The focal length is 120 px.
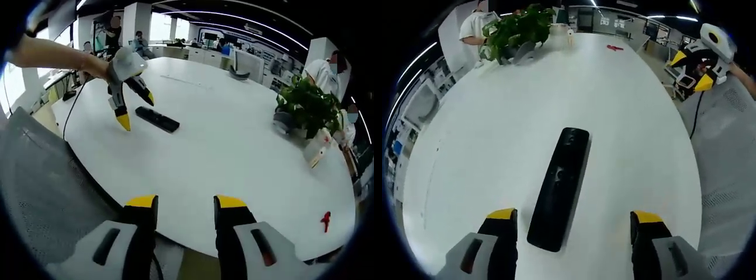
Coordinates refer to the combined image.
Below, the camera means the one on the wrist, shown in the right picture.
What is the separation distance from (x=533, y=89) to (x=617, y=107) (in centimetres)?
18.4

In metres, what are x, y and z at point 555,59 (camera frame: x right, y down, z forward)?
(-0.071, -0.319, 0.340)

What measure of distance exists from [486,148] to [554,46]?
60.7 centimetres

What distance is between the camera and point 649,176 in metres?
0.141

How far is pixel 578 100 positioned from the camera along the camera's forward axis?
0.700 ft

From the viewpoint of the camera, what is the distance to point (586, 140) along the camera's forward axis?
0.154 metres

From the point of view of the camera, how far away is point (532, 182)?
141mm

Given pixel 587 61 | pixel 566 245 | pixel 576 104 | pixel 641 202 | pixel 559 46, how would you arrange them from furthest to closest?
1. pixel 559 46
2. pixel 587 61
3. pixel 576 104
4. pixel 641 202
5. pixel 566 245

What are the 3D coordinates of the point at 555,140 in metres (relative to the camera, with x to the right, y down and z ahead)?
(-0.029, -0.016, 0.171)

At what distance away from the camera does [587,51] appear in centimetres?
39.4

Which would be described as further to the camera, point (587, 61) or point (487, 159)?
point (587, 61)

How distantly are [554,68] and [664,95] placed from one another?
1.042 ft

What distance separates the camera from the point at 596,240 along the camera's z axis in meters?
0.107

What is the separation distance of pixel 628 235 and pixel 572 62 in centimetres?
43.8

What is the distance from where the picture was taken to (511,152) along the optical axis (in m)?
0.162

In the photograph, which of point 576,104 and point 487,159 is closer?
point 487,159

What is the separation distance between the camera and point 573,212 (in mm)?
124
